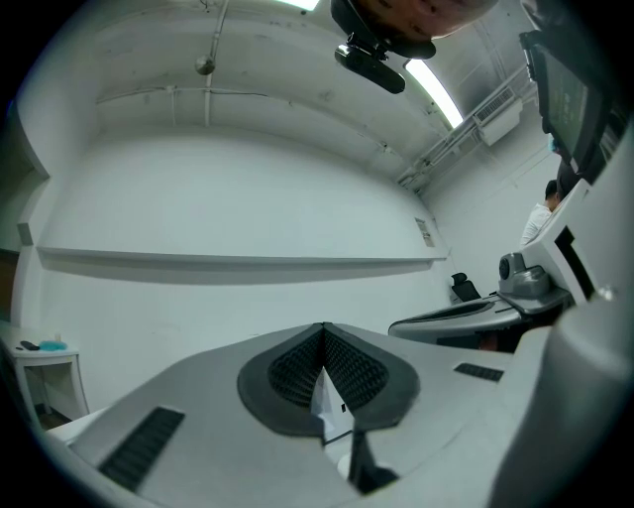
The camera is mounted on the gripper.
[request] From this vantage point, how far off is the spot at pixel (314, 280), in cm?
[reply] Approximately 121.0cm
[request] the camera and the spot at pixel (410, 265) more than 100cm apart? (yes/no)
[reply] Yes
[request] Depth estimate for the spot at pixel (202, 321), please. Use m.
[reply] Approximately 0.745m
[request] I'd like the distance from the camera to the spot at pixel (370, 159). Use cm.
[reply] Approximately 207.6cm
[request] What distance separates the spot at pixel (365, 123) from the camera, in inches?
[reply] Approximately 65.4in
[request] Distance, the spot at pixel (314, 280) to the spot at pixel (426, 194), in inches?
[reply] Approximately 127.3in
